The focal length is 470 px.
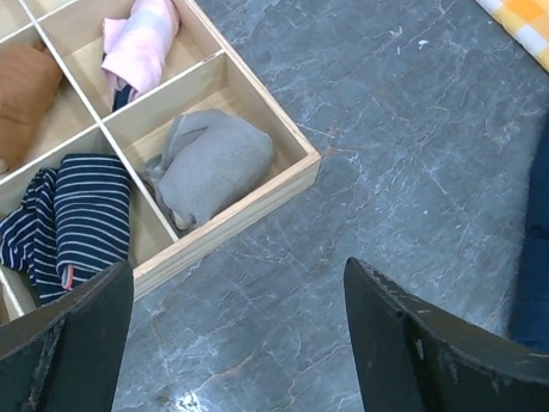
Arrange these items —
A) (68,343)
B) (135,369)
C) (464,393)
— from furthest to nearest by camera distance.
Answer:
(135,369) → (68,343) → (464,393)

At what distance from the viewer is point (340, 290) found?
13.57 inches

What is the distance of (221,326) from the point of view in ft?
1.096

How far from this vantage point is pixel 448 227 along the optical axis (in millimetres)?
363

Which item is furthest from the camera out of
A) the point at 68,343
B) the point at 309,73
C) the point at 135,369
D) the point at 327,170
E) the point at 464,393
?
the point at 309,73

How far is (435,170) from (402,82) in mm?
82

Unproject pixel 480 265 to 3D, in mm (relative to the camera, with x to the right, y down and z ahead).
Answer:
(152, 44, 354)

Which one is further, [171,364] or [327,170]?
[327,170]

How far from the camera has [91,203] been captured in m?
0.310

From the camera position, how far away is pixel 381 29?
0.420 m

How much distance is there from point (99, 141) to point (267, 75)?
15.3 centimetres

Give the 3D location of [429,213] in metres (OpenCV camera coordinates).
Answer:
(0.118, 0.006, 0.366)

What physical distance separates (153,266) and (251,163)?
0.097m

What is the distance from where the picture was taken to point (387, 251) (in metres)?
0.355

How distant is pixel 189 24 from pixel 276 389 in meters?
0.294

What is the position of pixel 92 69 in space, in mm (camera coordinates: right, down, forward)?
(-158, -118, 396)

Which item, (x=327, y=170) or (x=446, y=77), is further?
(x=446, y=77)

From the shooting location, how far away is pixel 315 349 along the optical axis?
13.04 inches

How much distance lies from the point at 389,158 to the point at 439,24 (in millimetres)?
140

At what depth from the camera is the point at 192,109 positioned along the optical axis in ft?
1.257

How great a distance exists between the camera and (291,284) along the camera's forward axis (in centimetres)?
34.5

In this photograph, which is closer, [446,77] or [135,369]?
[135,369]

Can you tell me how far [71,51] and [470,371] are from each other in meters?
0.420
